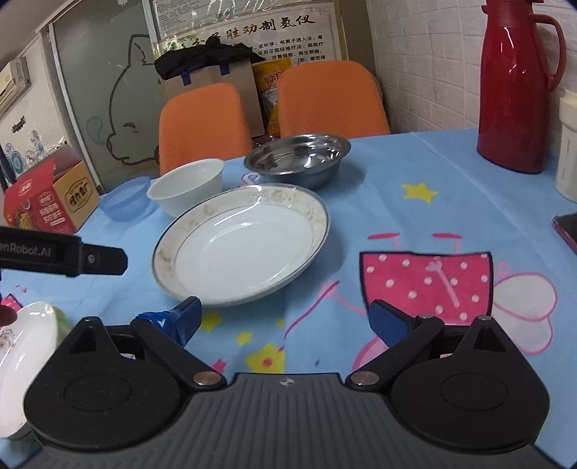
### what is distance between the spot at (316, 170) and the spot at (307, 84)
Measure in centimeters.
67.9 centimeters

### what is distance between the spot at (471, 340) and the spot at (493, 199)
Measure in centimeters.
28.6 centimeters

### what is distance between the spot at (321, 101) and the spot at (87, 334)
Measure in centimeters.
93.0 centimeters

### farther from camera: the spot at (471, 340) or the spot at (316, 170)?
the spot at (316, 170)

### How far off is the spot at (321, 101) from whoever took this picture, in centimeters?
83.9 centimeters

